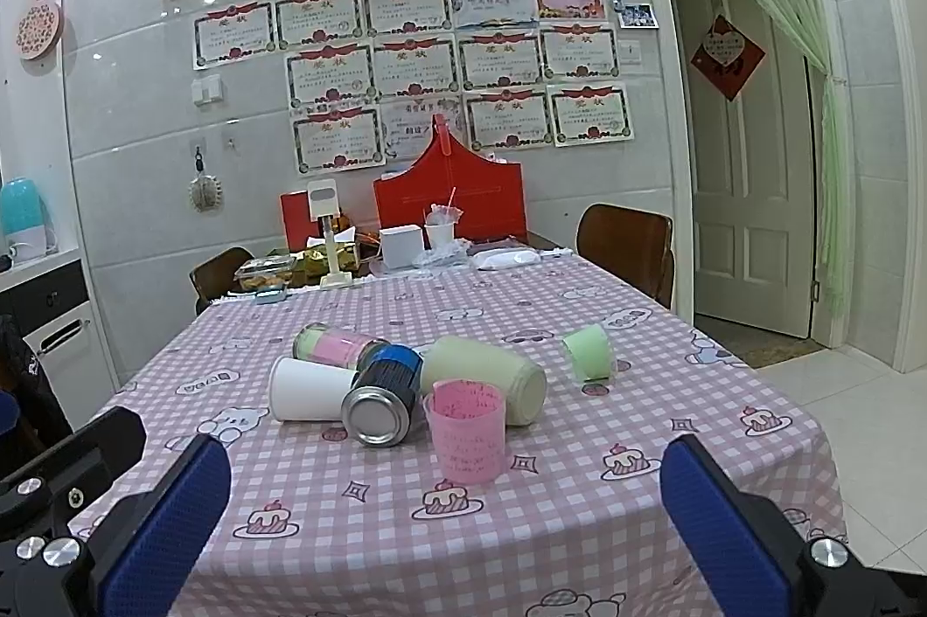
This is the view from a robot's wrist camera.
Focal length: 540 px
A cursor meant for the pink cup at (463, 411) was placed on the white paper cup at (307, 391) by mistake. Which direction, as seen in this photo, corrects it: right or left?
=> right
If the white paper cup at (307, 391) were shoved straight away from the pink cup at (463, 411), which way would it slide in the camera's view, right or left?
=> left
